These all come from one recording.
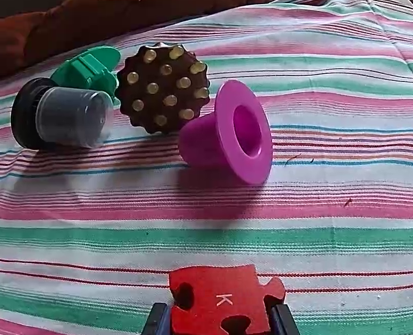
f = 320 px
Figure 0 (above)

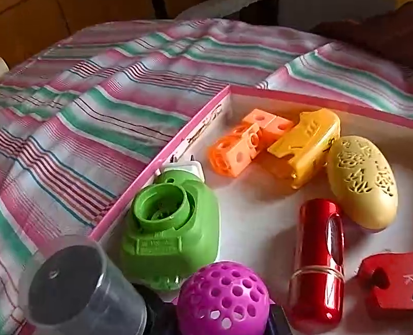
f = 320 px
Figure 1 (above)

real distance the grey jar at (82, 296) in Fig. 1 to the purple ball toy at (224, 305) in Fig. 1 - 2.0 in
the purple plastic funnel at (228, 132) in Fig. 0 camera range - 6.0 in
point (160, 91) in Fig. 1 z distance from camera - 14.1 in
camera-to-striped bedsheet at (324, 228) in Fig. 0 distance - 5.8 in
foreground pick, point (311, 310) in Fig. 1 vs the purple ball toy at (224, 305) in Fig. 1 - the purple ball toy at (224, 305) in Fig. 1
